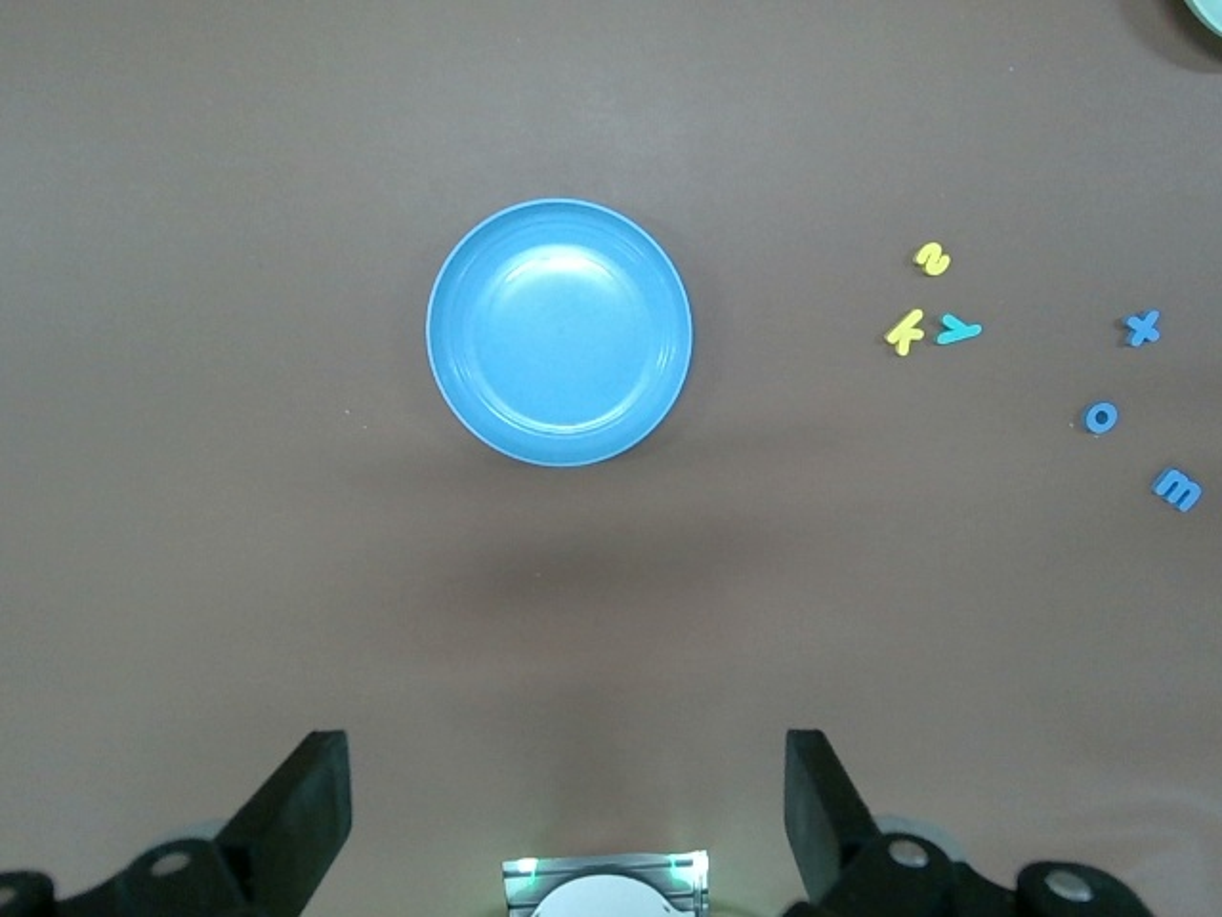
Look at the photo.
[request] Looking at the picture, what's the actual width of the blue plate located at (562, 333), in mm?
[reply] 200mm.
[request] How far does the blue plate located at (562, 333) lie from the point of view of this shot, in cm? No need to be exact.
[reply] 57cm.
